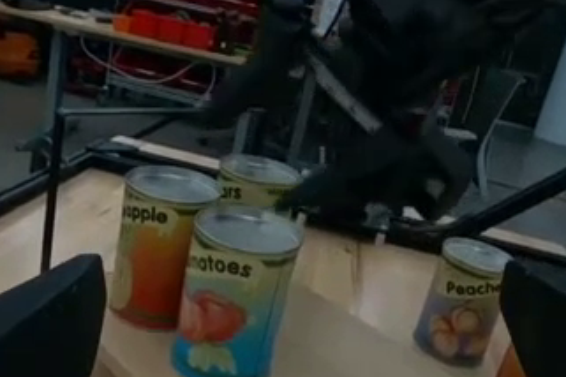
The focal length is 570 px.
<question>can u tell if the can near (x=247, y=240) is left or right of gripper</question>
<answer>I'd say left.</answer>
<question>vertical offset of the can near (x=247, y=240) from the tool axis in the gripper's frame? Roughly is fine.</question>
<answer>Move the gripper 9 cm down.</answer>
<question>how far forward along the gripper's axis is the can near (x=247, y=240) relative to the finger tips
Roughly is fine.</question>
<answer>21 cm forward.</answer>
